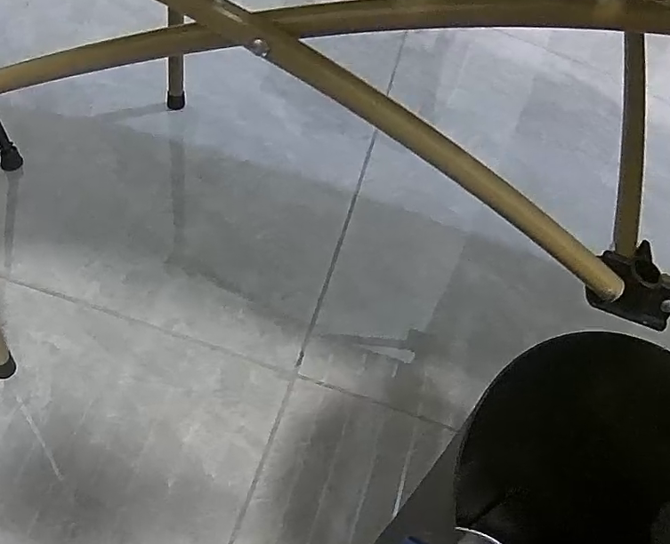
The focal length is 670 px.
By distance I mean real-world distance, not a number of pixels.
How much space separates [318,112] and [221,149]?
154mm

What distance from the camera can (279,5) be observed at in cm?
104.8

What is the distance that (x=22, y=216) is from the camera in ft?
2.199

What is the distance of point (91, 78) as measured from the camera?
84.4 cm

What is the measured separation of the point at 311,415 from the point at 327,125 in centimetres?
41.4

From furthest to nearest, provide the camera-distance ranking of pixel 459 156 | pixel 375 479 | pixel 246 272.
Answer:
1. pixel 246 272
2. pixel 375 479
3. pixel 459 156

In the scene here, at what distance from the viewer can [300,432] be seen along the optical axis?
571 millimetres

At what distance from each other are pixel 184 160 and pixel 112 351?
0.273m

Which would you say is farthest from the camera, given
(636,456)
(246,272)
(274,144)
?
(274,144)

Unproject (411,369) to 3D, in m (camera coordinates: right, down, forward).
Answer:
(0.075, 0.092, 0.637)

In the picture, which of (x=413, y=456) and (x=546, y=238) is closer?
(x=546, y=238)

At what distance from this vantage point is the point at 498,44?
3.601 ft

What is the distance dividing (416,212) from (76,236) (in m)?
0.384

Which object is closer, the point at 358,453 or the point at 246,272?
the point at 358,453

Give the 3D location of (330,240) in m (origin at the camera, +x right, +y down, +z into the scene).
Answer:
(-0.004, -0.034, 0.722)

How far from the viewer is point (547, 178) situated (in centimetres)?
87.5

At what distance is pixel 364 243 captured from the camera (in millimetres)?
728

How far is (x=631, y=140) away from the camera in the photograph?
1.150 feet

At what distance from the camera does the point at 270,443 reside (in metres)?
0.560

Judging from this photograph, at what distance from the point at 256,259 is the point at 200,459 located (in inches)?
9.02

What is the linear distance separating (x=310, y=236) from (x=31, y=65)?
0.442m

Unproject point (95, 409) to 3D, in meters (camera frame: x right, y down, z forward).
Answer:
(-0.209, 0.119, 0.546)

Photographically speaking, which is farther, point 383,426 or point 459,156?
point 383,426
